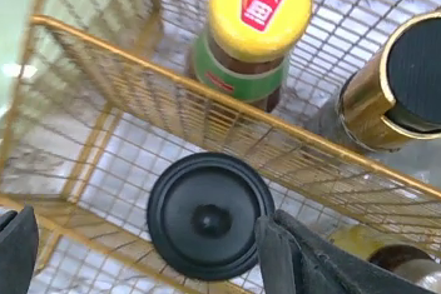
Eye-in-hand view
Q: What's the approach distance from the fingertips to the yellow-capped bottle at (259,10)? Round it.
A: 0.05 m from the fingertips.
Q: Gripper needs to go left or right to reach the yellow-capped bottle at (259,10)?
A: I'm going with right.
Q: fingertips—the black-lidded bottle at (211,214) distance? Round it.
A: About 0.05 m.
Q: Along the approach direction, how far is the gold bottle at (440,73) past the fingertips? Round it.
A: That'd be 0.05 m.
